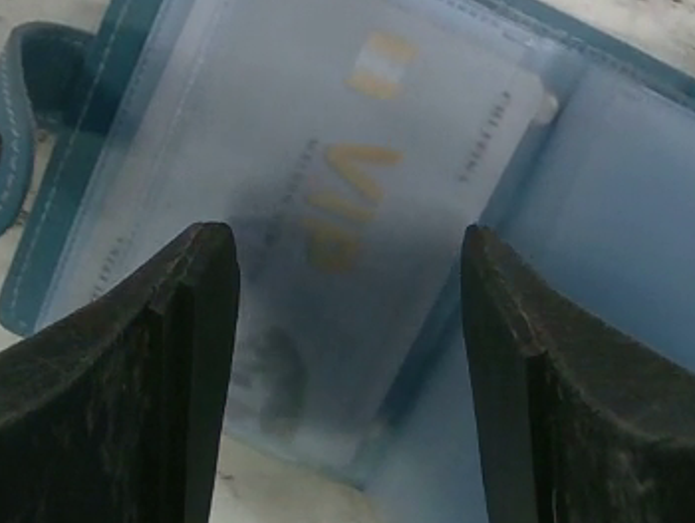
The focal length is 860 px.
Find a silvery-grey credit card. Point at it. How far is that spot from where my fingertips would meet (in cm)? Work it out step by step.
Where the fingertips would meet: pixel (346, 246), depth ~ 14.9 cm
Silvery-grey credit card: pixel (326, 120), depth ~ 15.4 cm
Ahead = object depth - fingertip depth = 15.4 - 14.9 = 0.5 cm
Right of the fingertips ~ -0.4 cm
Down from the fingertips ~ -2.2 cm
Total distance = sqrt(ahead**2 + right**2 + down**2) = sqrt(0.5**2 + (-0.4)**2 + (-2.2)**2) = 2.3 cm
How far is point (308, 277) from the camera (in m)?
0.162
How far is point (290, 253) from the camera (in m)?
0.161
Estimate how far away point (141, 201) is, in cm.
16.4
